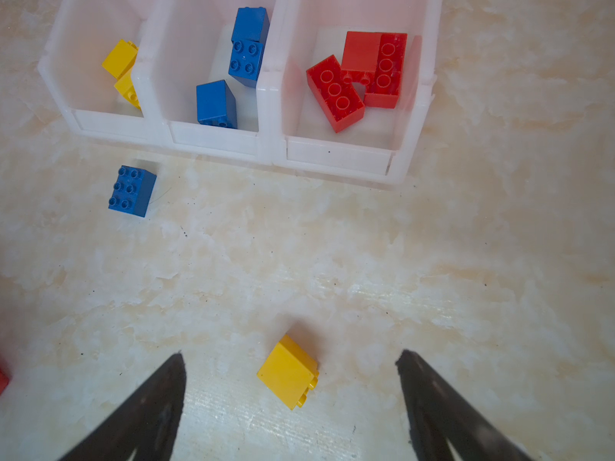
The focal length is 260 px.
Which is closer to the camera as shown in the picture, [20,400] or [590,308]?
[590,308]

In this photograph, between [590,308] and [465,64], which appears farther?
[465,64]

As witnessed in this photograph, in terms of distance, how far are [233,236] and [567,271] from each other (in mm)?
300

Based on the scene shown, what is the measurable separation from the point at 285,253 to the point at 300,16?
7.82 inches

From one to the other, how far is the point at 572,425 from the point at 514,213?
0.158m

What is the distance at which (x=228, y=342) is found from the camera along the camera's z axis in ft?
0.834

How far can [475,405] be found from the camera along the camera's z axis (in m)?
0.225

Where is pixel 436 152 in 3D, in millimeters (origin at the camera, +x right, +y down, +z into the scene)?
(125, -72, 258)

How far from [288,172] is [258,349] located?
0.169m

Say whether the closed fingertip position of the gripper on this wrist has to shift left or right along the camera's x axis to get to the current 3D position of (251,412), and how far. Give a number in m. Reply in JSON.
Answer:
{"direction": "left", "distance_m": 0.045}

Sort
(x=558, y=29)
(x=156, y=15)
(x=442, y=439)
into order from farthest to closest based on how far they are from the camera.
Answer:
(x=558, y=29) → (x=156, y=15) → (x=442, y=439)

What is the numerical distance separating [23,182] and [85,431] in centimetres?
29.3

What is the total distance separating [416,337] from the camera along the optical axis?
23.7 centimetres

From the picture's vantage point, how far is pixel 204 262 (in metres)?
0.269

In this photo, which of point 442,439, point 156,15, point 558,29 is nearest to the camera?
point 442,439

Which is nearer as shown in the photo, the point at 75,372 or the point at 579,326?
the point at 579,326

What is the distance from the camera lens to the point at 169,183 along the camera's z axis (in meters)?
0.287

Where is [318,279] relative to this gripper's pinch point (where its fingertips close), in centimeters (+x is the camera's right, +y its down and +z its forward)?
(1.7, -0.3, 15.7)

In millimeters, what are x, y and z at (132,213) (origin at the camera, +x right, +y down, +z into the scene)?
(-189, -18, 266)

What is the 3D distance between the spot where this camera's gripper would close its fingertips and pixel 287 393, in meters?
0.139

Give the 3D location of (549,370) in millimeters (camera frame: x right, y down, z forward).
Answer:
(193, 105, 223)

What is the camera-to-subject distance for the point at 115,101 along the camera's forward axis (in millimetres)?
308

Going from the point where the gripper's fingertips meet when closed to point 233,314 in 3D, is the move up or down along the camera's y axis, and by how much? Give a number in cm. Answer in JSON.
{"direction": "down", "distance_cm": 3.1}

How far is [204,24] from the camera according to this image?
10.69 inches

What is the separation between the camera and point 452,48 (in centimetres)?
27.1

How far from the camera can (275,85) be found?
0.647ft

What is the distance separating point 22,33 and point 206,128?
393mm
